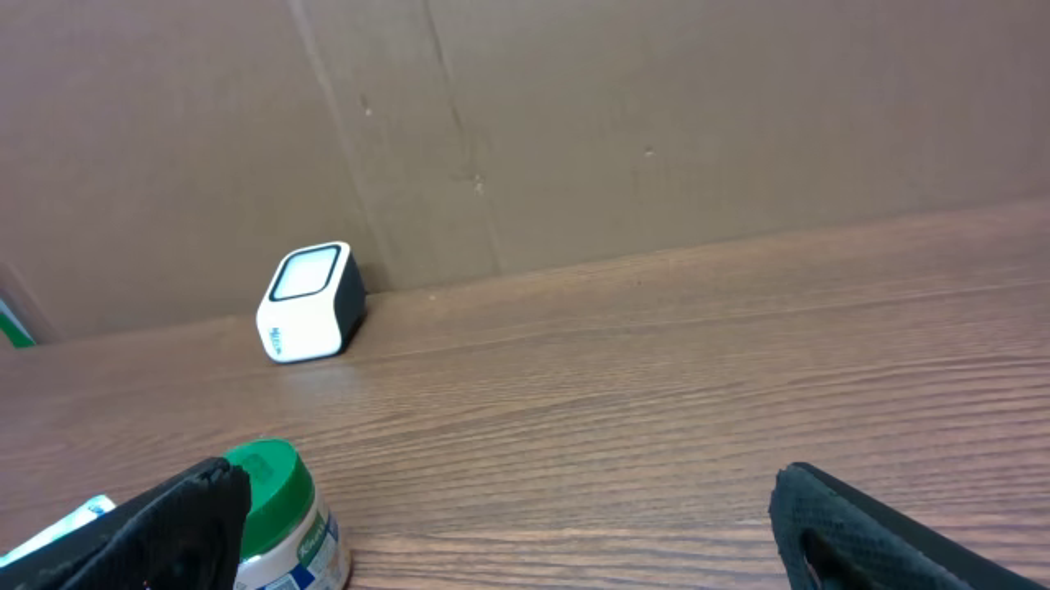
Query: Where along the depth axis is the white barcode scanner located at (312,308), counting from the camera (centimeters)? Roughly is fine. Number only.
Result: 55
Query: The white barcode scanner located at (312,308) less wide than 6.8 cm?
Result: no
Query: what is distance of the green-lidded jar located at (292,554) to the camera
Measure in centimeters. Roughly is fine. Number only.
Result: 26
